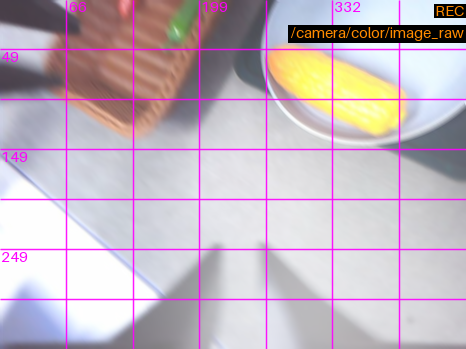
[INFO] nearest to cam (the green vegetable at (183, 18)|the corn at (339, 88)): the corn
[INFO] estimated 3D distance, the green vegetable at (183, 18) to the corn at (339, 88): 0.19 m
